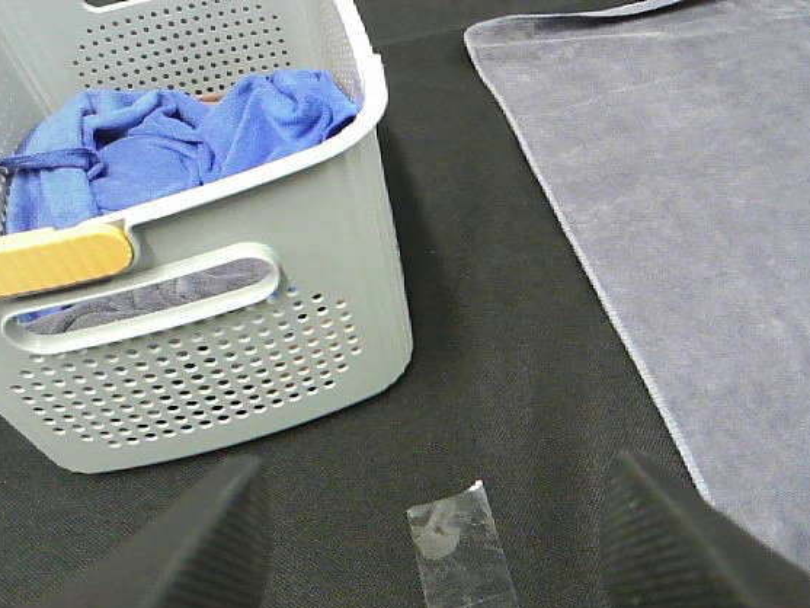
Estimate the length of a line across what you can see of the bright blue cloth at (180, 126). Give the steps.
Real size ~ 22.0 cm
Edges: (11, 179), (331, 79)
Size in the image = sqrt((331 - 11)**2 + (179 - 79)**2) = 335 px
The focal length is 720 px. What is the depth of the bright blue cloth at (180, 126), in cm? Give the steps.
Distance = focal length * real size / size in the image = 720 * 22.0 / 335 = 47.3 cm
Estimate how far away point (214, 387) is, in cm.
37.8
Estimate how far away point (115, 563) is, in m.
0.083
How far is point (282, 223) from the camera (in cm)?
31.5
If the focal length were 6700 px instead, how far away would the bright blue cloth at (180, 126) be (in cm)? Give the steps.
Distance = focal length * real size / size in the image = 6700 * 22.0 / 335 = 440.0 cm
